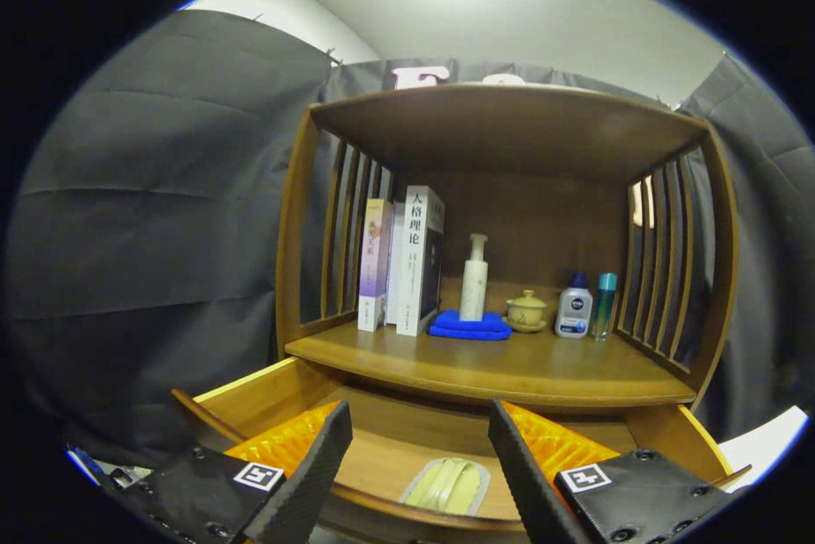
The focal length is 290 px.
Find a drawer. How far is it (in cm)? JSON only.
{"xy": [415, 428], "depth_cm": 34.6}
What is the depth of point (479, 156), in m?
0.482
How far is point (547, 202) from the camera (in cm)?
55.7
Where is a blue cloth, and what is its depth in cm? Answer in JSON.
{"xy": [490, 329], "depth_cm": 45.9}
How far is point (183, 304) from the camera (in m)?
0.595
